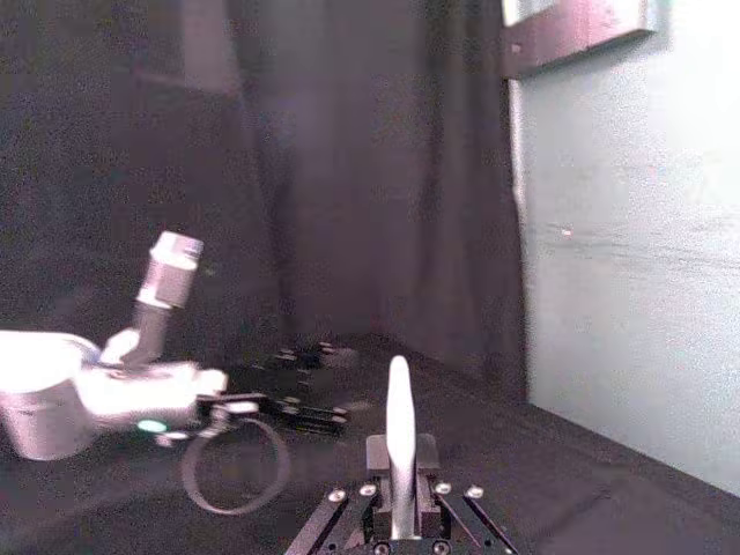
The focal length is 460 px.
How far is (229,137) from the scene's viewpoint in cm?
75.8

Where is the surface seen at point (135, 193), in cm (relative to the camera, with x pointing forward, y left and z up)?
(72.4, 37.3, 13.6)

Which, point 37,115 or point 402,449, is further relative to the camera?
point 37,115

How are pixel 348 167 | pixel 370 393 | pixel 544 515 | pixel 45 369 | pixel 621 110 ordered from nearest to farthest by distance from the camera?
pixel 45 369, pixel 544 515, pixel 370 393, pixel 621 110, pixel 348 167

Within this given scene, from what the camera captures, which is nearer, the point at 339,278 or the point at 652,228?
the point at 652,228

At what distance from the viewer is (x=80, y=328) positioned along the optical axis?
73.6cm

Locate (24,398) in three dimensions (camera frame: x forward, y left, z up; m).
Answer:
(0.340, 0.259, -0.090)

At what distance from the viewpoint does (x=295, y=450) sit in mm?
522

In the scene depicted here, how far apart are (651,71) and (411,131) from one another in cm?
38.6

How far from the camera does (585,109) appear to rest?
2.451ft

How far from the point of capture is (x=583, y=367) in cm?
84.3

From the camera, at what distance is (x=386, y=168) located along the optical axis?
33.70 inches

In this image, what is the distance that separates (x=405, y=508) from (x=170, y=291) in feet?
0.791

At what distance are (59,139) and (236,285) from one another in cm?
34.4

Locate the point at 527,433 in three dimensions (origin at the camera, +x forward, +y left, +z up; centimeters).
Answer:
(50.8, -17.8, -17.3)

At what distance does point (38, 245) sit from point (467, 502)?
776 millimetres

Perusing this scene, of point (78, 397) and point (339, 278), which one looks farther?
point (339, 278)

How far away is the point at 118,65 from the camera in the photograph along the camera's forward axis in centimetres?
68.3

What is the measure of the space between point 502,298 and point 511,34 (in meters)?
0.486

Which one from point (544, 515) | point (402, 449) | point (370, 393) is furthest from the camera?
point (370, 393)

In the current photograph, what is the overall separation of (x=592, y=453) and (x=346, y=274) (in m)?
0.535

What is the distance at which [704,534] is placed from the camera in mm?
350

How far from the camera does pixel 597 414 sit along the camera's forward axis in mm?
835
